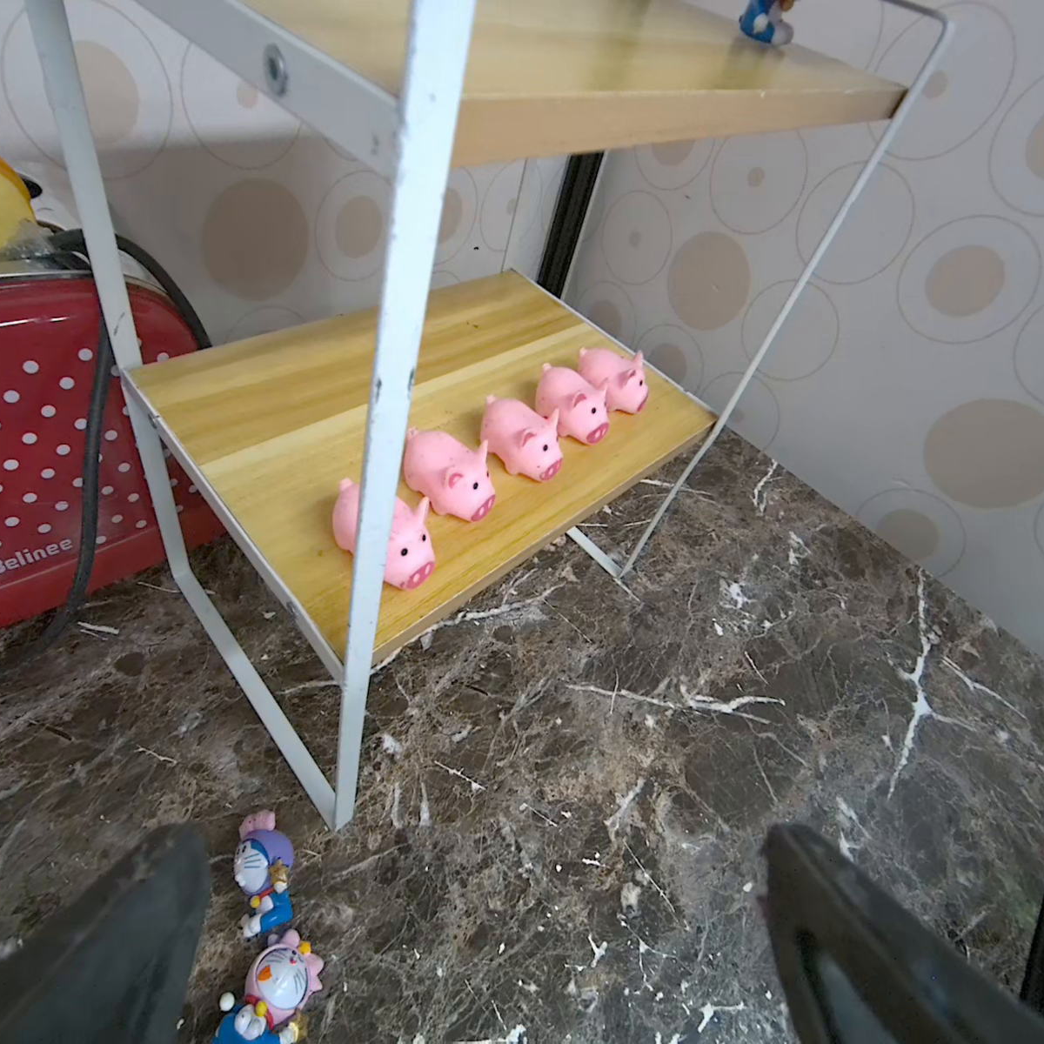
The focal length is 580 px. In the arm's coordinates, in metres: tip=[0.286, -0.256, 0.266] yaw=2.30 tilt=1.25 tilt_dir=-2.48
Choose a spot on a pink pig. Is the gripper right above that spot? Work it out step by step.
Pink pig: pixel (445, 469)
Going straight down, the gripper lands at: (377, 1036)
Gap right in the picture: about -0.003 m
Gap up in the picture: about 0.168 m
Picture right, in the arm's axes = (cos(yaw), sin(yaw)) = (cos(2.30), sin(2.30)) = (-0.666, 0.746)
Picture up, in the arm's axes = (-sin(yaw), cos(yaw)) = (-0.746, -0.666)
Move = gap right * picture right + gap up * picture up = -0.003 * (-0.666, 0.746) + 0.168 * (-0.746, -0.666) = (-0.123, -0.114) m
Target = tip + move = (0.286, -0.256) + (-0.123, -0.114) = (0.163, -0.370) m
Distance to move = sqrt((-0.123)^2 + (-0.114)^2) = 0.168 m
Lined up (within 0.02 m)? 0.168 >= 0.02, so no
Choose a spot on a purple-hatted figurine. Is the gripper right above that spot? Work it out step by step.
Purple-hatted figurine: pixel (264, 857)
Going straight down, the gripper lands at: (377, 1036)
Gap right in the picture: about -0.066 m
Gap up in the picture: about 0.061 m
Picture right, in the arm's axes = (cos(yaw), sin(yaw)) = (cos(2.30), sin(2.30)) = (-0.666, 0.746)
Picture up, in the arm's axes = (-sin(yaw), cos(yaw)) = (-0.746, -0.666)
Move = gap right * picture right + gap up * picture up = -0.066 * (-0.666, 0.746) + 0.061 * (-0.746, -0.666) = (-0.002, -0.090) m
Target = tip + move = (0.286, -0.256) + (-0.002, -0.090) = (0.284, -0.346) m
Distance to move = sqrt((-0.002)^2 + (-0.090)^2) = 0.090 m
Lined up (within 0.02 m)? 0.090 >= 0.02, so no
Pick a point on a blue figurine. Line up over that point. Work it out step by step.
Blue figurine: pixel (775, 34)
Going straight down, the gripper lands at: (377, 1036)
Gap right in the picture: about 0.117 m
Gap up in the picture: about 0.293 m
Picture right, in the arm's axes = (cos(yaw), sin(yaw)) = (cos(2.30), sin(2.30)) = (-0.666, 0.746)
Picture up, in the arm's axes = (-sin(yaw), cos(yaw)) = (-0.746, -0.666)
Move = gap right * picture right + gap up * picture up = 0.117 * (-0.666, 0.746) + 0.293 * (-0.746, -0.666) = (-0.296, -0.108) m
Target = tip + move = (0.286, -0.256) + (-0.296, -0.108) = (-0.010, -0.364) m
Distance to move = sqrt((-0.296)^2 + (-0.108)^2) = 0.315 m
Already lined up (within 0.02 m)? 0.315 >= 0.02, so no
